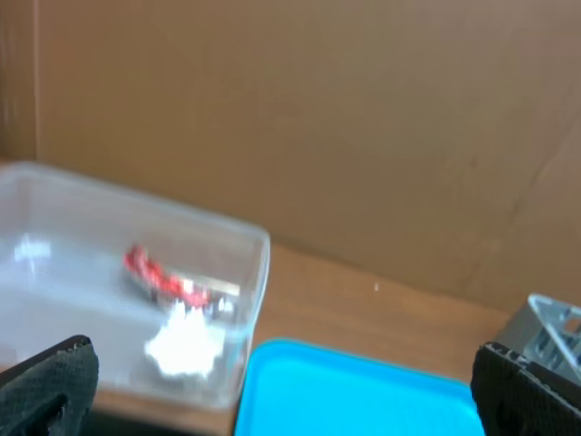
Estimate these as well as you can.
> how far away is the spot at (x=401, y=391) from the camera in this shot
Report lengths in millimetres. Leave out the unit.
460
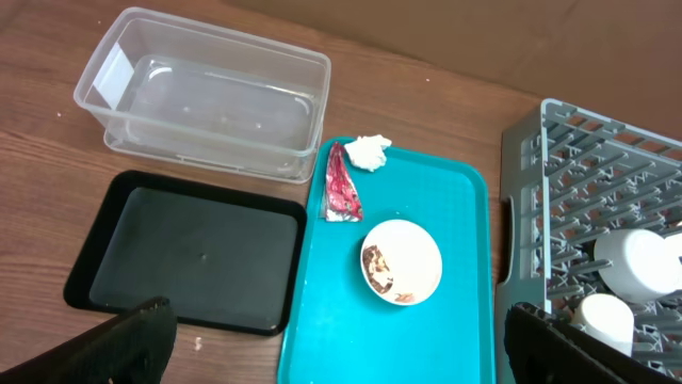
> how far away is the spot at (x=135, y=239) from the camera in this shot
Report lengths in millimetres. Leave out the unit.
470
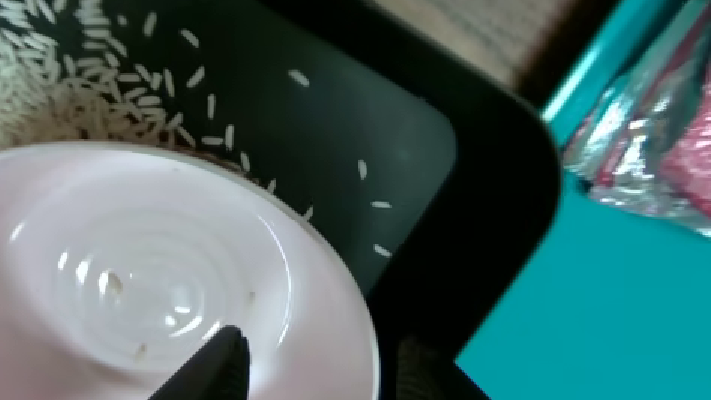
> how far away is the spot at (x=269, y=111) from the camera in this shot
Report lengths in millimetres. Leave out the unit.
137
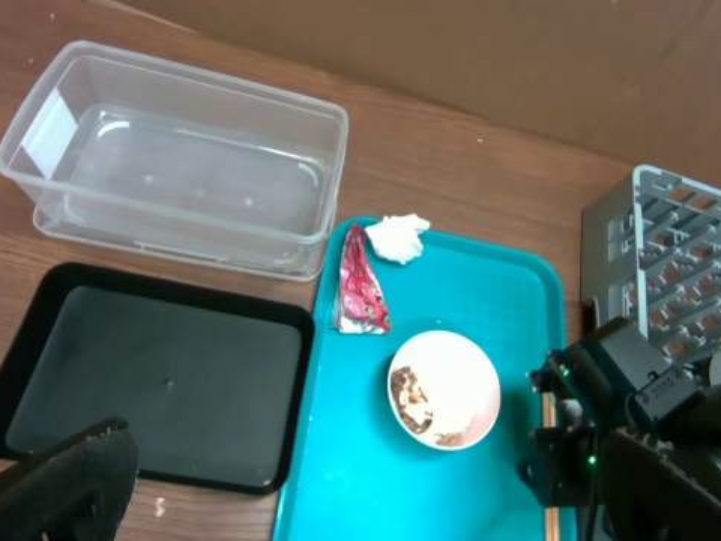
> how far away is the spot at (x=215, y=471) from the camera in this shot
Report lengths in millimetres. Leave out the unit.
466
